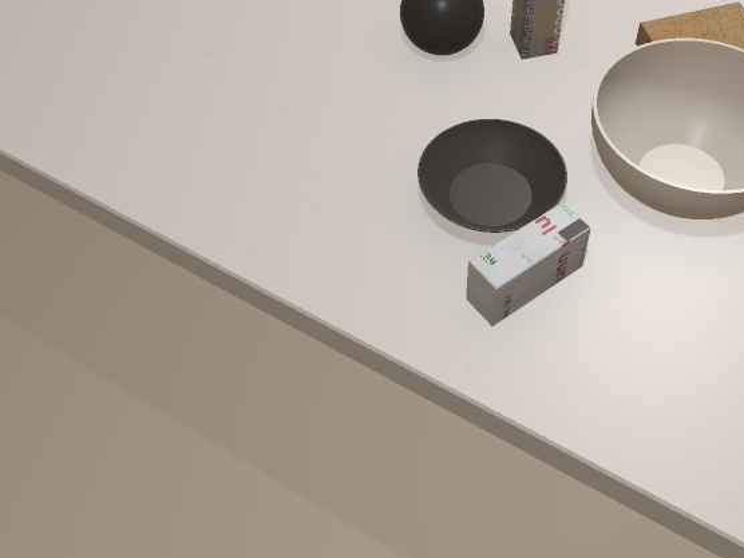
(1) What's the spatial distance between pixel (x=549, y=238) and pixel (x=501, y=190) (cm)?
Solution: Roughly 8.6 centimetres
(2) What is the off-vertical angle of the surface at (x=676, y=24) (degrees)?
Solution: Roughly 90 deg
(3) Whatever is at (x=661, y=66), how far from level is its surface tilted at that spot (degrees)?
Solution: Roughly 75 deg
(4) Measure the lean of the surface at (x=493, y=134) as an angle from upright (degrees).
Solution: Roughly 41 deg
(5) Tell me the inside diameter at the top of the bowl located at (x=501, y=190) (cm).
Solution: Roughly 10.1 centimetres
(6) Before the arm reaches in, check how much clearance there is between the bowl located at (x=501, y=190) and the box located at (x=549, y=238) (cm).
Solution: Roughly 0.6 centimetres
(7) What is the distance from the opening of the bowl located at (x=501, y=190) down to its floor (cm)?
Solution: Roughly 2.3 centimetres
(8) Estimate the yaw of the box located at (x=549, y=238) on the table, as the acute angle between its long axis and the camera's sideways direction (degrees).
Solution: Roughly 36 deg
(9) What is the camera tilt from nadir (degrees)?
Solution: Roughly 35 deg
